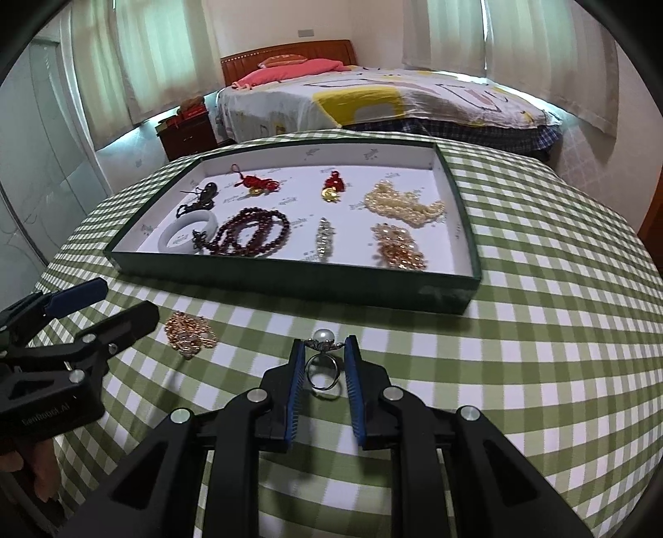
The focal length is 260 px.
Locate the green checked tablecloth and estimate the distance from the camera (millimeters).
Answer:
[518, 373], 108 millimeters

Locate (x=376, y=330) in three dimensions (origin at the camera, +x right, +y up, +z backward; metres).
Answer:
(0.031, -0.027, -0.143)

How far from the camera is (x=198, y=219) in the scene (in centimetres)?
24.9

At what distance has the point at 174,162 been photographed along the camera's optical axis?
1.803ft

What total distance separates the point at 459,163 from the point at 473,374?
0.273 metres

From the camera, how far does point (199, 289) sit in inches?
7.21

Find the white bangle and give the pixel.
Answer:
[189, 236]

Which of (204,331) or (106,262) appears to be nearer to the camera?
(204,331)

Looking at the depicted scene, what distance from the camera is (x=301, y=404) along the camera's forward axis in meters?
0.121

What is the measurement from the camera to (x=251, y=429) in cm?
6.2

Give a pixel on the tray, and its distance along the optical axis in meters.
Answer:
[290,282], 0.151 meters

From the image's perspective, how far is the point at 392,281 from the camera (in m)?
0.129

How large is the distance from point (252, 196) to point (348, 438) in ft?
0.828

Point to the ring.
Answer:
[322, 364]

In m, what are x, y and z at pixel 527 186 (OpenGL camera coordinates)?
(0.272, 0.130, -0.236)

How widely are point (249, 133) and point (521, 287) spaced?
1.215m

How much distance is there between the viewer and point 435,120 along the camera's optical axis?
1.720 ft

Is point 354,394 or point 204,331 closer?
point 354,394

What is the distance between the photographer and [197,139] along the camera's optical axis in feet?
5.471

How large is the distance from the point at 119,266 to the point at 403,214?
0.284m

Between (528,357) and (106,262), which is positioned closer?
(528,357)
